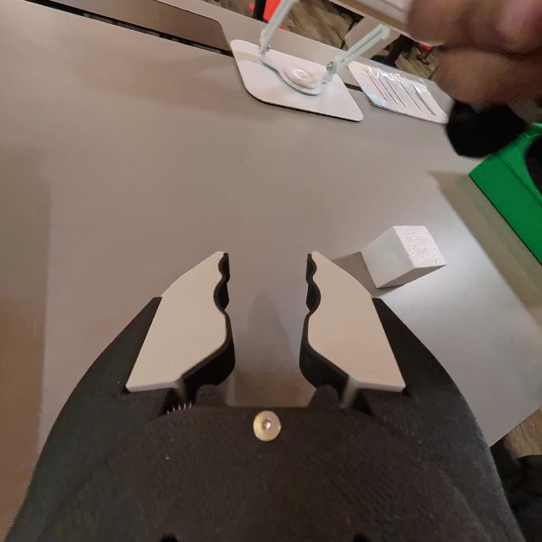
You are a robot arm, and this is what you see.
the point at (x=255, y=197) range from camera: 25 cm
the point at (x=391, y=82) vs the point at (x=349, y=36) nearer: the point at (x=391, y=82)
point-to-point distance the point at (x=391, y=82)–the point at (x=480, y=344): 63 cm
which nearer the point at (x=480, y=344) vs the point at (x=311, y=110): the point at (x=480, y=344)
